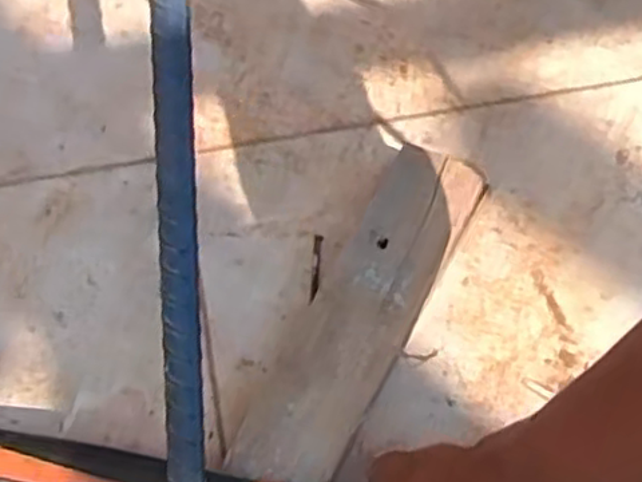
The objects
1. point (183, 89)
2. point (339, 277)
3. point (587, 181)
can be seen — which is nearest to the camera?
point (183, 89)

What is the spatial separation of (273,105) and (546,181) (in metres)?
0.179

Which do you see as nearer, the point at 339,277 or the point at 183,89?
the point at 183,89

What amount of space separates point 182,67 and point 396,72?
19.2 cm

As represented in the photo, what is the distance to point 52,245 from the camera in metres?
0.523

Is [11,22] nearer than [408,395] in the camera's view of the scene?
No

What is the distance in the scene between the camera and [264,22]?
0.567 metres

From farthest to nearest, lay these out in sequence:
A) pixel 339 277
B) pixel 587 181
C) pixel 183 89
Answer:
pixel 587 181 > pixel 339 277 > pixel 183 89

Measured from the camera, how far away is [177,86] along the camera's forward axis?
1.296 feet

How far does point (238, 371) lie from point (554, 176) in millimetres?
230

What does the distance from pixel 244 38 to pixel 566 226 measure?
0.241 m

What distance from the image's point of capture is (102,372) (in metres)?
0.498

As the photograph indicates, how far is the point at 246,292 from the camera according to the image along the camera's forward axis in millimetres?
509

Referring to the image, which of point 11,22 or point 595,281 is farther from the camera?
point 11,22

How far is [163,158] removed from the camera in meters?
0.396

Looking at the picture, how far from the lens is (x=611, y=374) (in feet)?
0.919

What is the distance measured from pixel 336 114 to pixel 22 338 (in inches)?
9.23

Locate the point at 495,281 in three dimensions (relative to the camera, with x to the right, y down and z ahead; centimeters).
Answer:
(10.7, 2.5, 50.3)

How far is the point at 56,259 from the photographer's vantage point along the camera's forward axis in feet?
1.707

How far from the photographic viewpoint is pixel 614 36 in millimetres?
544

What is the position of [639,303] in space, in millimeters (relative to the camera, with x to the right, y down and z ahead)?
(195, 38, 494)

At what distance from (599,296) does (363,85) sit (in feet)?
0.660

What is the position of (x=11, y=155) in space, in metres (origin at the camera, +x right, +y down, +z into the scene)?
(-0.190, -0.051, 0.541)
